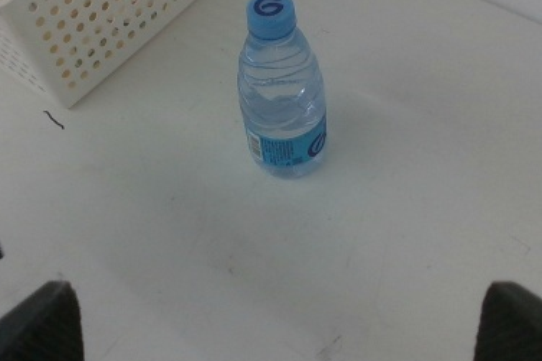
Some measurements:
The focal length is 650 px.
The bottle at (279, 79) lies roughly 33.7 centimeters from the fingertips.
